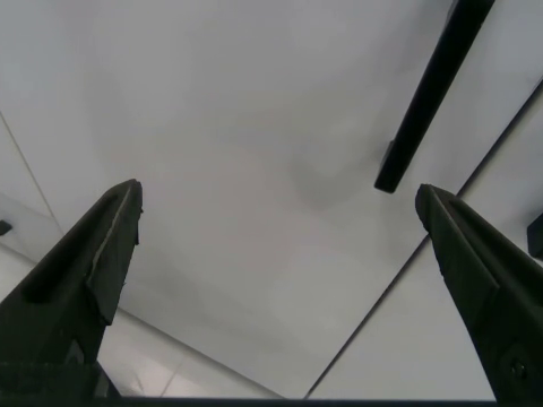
Query: Where along the depth axis is the plain white cabinet door at (x=232, y=135), counting from the camera?
a) 12.7 centimeters b) 26.6 centimeters
Result: b
Query: Could you estimate how far the surface at (x=518, y=32) is from the camera?
a) 28.7 centimeters b) 8.4 centimeters c) 15.5 centimeters d) 52.9 centimeters
Result: c
Query: Guess how far the surface at (x=427, y=60) is from the lens.
a) 8.9 centimeters b) 35.5 centimeters c) 17.8 centimeters d) 70.9 centimeters
Result: c
Query: Between the surface at (x=518, y=32) and the plain white cabinet door at (x=232, y=135), how far is it?
a) 17.2 centimeters b) 28.4 centimeters
Result: a
Query: Ranking the surface at (x=367, y=296) and the surface at (x=456, y=178) by distance from the camera, which comes out farther?
a) the surface at (x=367, y=296) b) the surface at (x=456, y=178)
Result: a
Query: The surface at (x=177, y=41) to the surface at (x=75, y=72), how far?
a) 5.6 centimeters b) 12.2 centimeters
Result: b
Query: The surface at (x=75, y=72) is it farther from camera than the surface at (x=177, y=41)?
a) No b) Yes
Result: b
